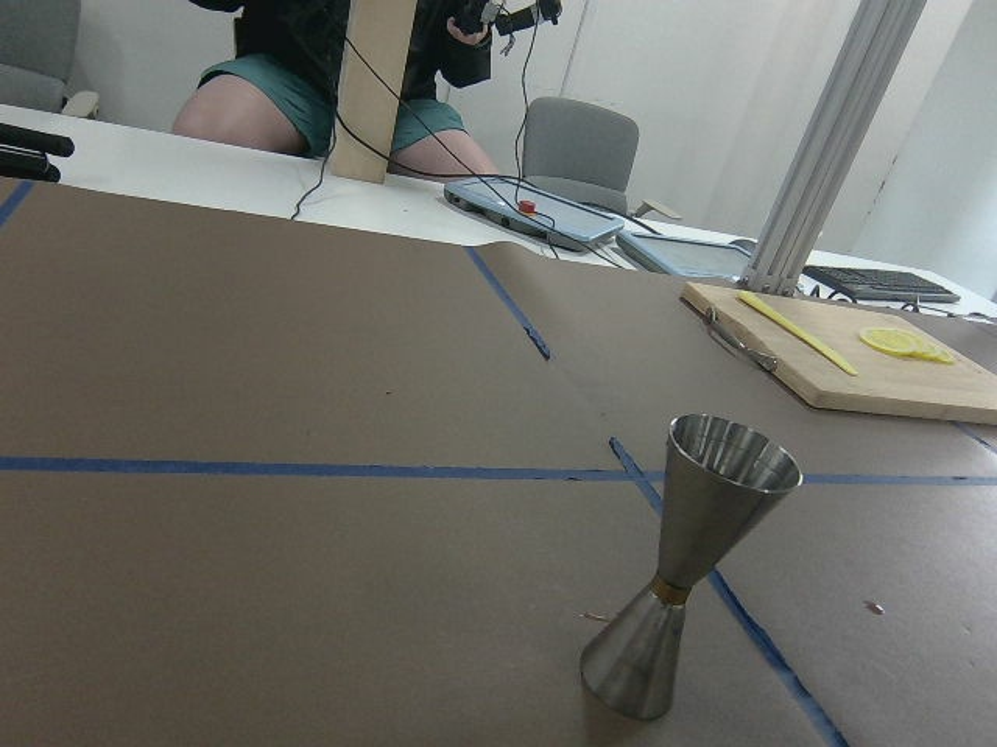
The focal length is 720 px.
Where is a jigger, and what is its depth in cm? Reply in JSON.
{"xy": [714, 489], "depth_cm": 23.9}
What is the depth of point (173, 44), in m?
2.20
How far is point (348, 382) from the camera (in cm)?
46.3
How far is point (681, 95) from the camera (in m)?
2.86
